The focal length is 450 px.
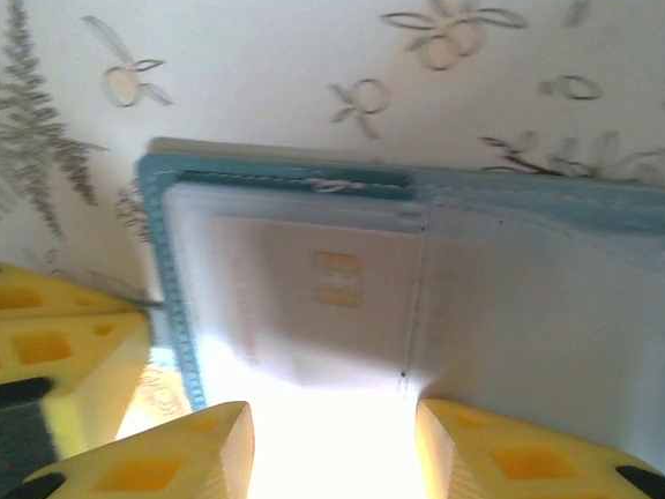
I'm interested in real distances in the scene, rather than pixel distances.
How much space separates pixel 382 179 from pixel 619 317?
4.4 centimetres

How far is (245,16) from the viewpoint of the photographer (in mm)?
75

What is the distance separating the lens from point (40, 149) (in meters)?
0.107

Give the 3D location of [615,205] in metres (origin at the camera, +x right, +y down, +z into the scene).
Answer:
(0.042, -0.007, 0.066)

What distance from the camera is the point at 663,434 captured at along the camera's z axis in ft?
0.251

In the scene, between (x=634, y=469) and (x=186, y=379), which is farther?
(x=186, y=379)

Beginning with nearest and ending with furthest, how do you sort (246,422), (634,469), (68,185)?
1. (634,469)
2. (246,422)
3. (68,185)

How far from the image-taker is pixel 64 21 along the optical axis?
0.291 feet

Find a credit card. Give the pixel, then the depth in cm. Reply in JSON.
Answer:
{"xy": [306, 300], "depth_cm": 9.1}

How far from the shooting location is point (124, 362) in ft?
0.345

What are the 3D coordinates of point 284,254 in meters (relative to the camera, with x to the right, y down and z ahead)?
(-0.009, 0.001, 0.088)

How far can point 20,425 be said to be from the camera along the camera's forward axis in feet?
0.258

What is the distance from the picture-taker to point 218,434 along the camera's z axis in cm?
7.5

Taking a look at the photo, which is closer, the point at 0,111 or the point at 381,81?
the point at 381,81

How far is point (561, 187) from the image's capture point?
2.70 inches

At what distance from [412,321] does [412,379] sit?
0.045 feet

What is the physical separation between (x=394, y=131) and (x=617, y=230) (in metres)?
0.037
